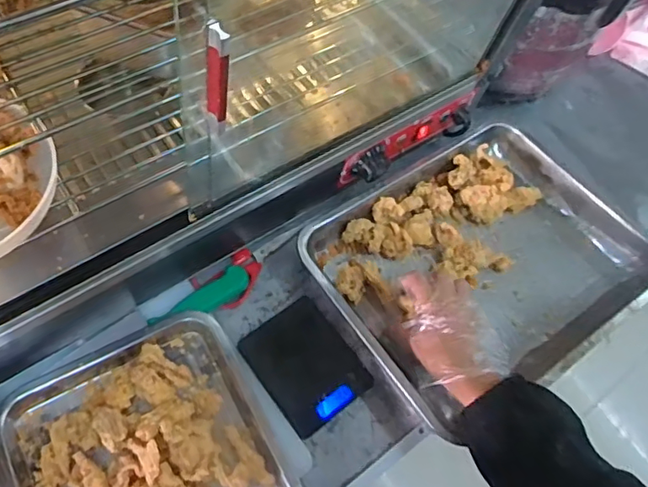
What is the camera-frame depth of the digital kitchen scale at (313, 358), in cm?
60.0
